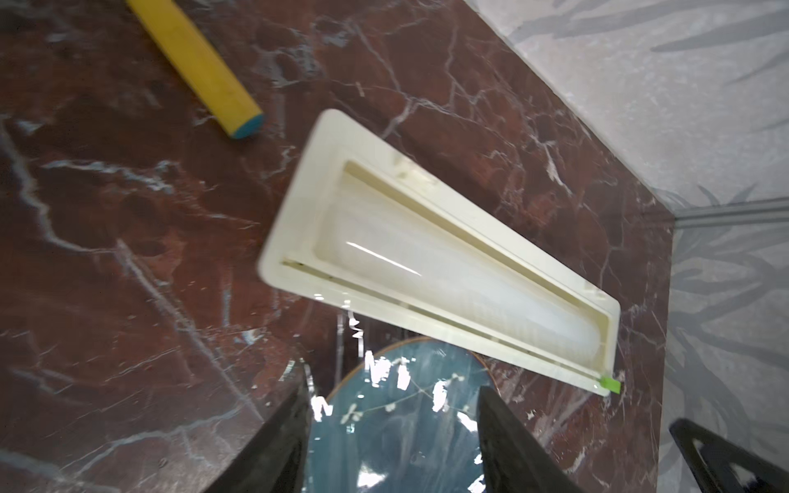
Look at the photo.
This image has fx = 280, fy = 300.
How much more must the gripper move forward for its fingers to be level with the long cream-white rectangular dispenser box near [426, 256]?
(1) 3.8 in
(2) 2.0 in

(1)

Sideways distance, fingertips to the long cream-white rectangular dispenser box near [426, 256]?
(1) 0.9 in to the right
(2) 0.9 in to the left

(1)

